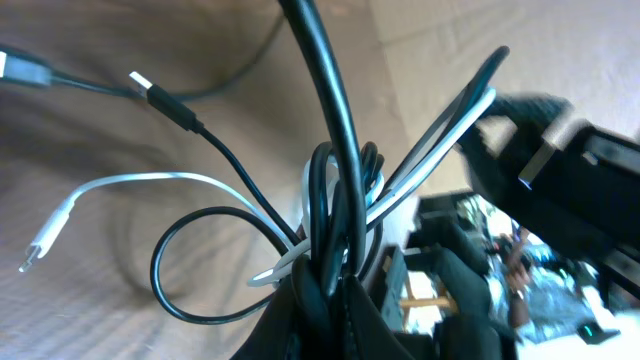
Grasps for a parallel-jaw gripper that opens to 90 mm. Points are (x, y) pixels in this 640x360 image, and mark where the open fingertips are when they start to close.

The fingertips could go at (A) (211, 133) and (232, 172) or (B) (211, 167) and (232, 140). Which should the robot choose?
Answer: B

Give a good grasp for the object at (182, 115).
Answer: [[210, 163], [228, 139]]

